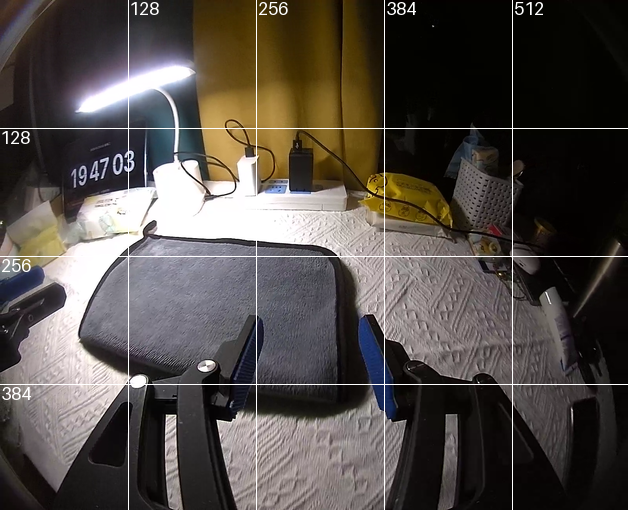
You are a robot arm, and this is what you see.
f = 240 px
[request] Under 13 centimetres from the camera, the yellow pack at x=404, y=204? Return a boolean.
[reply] False
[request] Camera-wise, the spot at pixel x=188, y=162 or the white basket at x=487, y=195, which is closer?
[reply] Going with the white basket at x=487, y=195.
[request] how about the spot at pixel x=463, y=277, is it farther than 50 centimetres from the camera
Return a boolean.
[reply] False
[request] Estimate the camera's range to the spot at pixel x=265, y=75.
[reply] Maybe 31 centimetres.
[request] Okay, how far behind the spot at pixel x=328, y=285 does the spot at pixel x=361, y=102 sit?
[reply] Just about 6 centimetres.
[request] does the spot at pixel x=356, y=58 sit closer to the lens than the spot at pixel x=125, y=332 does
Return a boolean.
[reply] False
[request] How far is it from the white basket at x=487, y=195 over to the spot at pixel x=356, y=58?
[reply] Just about 29 centimetres.
